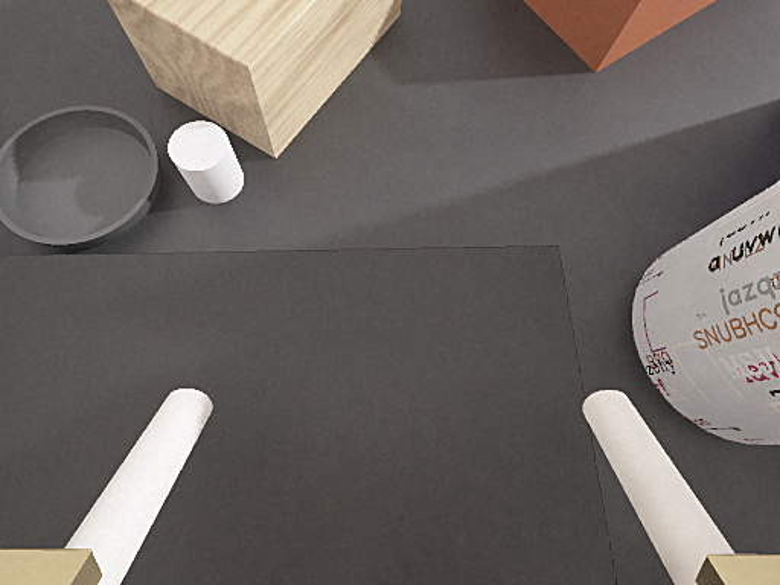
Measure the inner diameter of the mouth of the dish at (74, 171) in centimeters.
5
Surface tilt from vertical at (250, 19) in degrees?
90
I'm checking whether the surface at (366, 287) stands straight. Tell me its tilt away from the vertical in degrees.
90
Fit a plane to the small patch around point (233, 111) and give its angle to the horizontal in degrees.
90
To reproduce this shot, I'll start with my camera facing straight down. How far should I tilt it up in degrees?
18
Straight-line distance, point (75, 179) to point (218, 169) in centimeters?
6
